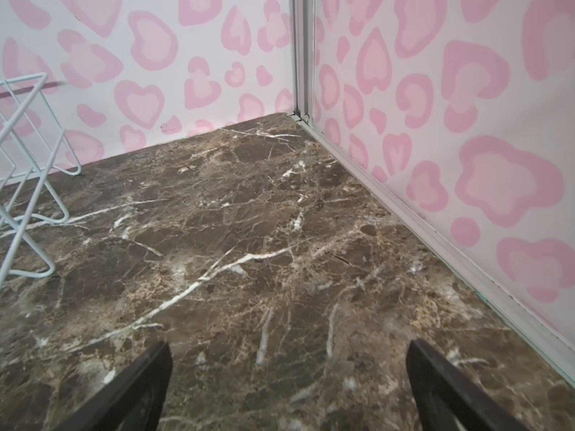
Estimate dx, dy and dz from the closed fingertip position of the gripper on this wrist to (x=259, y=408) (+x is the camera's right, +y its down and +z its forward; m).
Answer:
(-0.020, 0.072, 0.069)

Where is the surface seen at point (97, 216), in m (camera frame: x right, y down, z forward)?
(-0.241, 0.001, 0.306)

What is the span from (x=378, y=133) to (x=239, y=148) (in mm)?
219

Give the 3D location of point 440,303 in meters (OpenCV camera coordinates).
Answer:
(0.130, 0.070, 0.206)

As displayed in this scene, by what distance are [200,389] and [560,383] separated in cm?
24.9

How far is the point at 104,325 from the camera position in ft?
0.685

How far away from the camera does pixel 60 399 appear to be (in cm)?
17.4

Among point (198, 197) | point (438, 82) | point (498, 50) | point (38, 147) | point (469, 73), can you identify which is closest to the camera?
point (498, 50)

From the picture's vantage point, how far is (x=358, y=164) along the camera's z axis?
0.428 metres

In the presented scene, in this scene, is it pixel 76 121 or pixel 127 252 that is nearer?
pixel 127 252

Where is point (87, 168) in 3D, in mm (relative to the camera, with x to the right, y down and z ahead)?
(-318, -69, 383)

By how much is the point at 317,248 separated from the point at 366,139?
231 mm

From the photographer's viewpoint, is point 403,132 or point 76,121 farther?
point 76,121

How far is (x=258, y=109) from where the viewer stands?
19.78 inches

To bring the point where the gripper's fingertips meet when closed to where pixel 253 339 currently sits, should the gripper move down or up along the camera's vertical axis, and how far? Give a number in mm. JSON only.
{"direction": "down", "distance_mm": 43}

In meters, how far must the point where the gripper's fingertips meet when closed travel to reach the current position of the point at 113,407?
0.056

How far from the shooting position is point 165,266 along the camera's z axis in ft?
0.811

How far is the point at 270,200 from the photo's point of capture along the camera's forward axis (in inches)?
12.06

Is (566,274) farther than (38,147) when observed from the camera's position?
No

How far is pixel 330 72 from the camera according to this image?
43.0 centimetres

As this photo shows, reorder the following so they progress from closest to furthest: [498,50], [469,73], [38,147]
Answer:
[498,50] < [469,73] < [38,147]

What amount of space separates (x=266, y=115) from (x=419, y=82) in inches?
12.25

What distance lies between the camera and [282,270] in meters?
0.237

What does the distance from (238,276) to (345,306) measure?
10.4cm

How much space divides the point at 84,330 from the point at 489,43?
0.425 metres

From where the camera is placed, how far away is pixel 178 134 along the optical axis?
465 millimetres

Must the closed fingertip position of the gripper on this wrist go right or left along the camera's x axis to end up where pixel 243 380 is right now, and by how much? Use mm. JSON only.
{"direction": "left", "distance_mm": 33}
